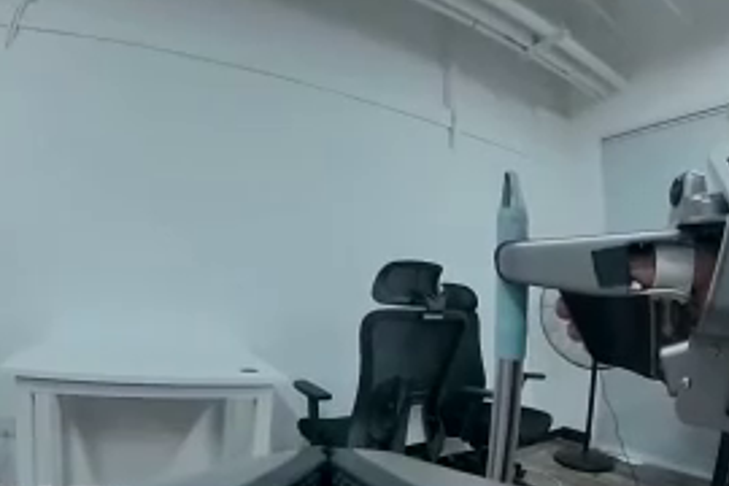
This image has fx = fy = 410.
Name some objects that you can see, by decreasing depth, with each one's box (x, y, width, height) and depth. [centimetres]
black standing fan: [540, 289, 76, 186], 221.3 cm
black office chair: [432, 284, 122, 189], 183.1 cm
black office chair: [294, 259, 170, 195], 146.1 cm

